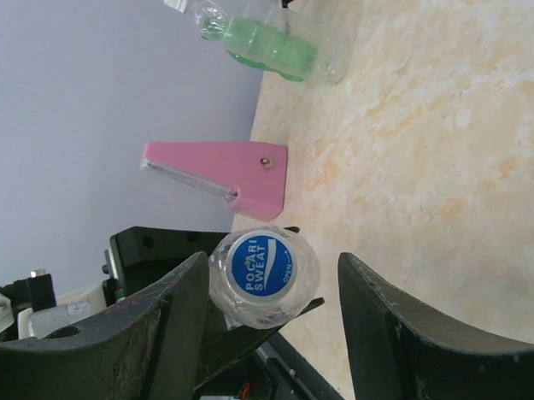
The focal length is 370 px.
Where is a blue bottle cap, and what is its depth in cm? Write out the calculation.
Pixel: (261, 260)
Endpoints: (261, 230), (261, 303)
Apparent size = 303 - 230 = 73 px
Physical size ≈ 2.9 cm
Distance = focal length · physical size / apparent size = 370 · 2.9 / 73 = 14.7 cm
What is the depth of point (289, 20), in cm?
43.6
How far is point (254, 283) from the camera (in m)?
0.146
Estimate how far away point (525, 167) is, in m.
0.216
